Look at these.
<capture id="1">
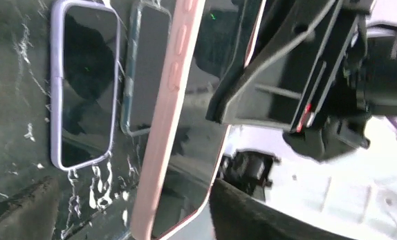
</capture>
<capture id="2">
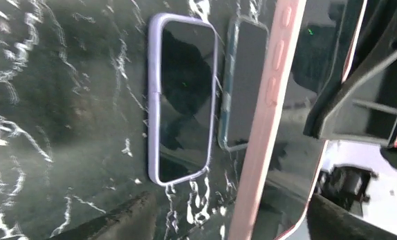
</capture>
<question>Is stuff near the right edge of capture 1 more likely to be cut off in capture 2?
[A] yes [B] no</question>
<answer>A</answer>
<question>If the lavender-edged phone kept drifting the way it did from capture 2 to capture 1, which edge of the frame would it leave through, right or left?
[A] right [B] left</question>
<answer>B</answer>
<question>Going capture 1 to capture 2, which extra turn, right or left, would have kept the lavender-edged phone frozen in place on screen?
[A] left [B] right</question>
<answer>B</answer>
